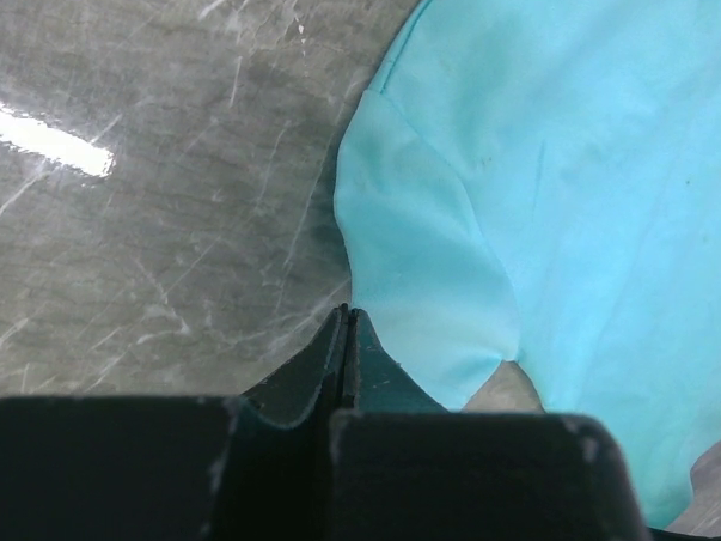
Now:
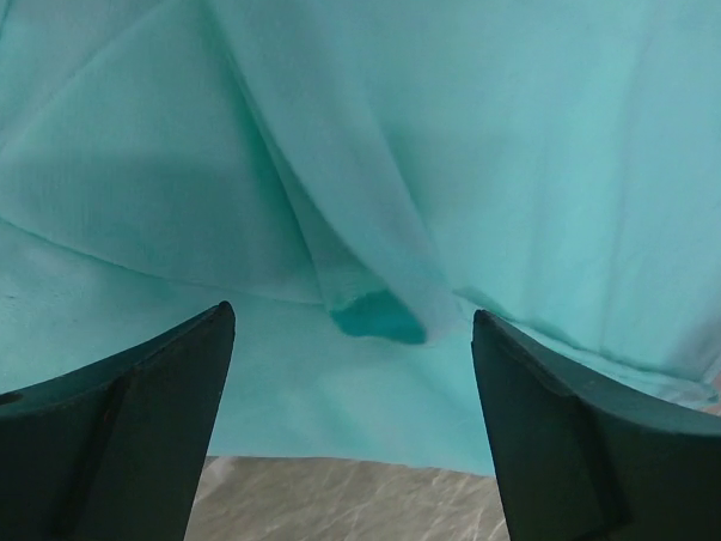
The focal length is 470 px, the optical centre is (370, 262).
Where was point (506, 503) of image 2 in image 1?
on the gripper
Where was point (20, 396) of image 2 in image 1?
on the gripper
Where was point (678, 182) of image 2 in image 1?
out of view
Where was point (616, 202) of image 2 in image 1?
out of view
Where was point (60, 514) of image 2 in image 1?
on the gripper
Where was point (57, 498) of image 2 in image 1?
on the gripper
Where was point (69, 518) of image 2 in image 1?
on the gripper
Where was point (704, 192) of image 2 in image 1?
out of view
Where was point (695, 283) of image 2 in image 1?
out of view
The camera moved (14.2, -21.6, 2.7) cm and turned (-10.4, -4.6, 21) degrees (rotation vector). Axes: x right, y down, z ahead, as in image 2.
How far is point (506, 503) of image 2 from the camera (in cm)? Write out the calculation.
Match in image 1: it moves with the camera, so can't triangulate
Depth ≈ 11.3 cm
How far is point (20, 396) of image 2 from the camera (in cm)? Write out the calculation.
Match in image 1: it moves with the camera, so can't triangulate
Depth ≈ 7.8 cm
